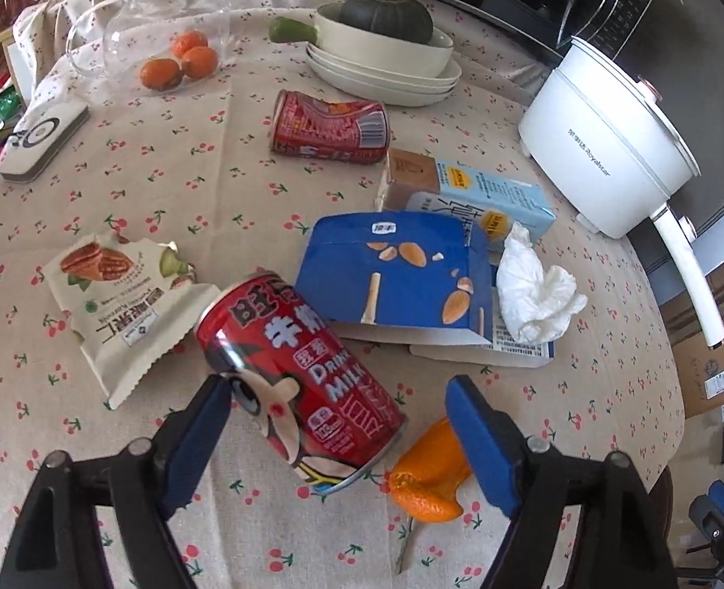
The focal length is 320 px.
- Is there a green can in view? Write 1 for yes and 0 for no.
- 0
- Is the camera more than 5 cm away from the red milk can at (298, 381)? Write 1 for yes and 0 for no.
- 1
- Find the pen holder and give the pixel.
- I can't see the pen holder here.
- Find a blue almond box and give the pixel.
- (394, 275)
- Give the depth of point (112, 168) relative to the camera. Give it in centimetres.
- Estimated at 17.1 cm.
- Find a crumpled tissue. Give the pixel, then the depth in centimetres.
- (535, 292), 15.0 cm
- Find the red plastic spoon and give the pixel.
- I can't spot any red plastic spoon.
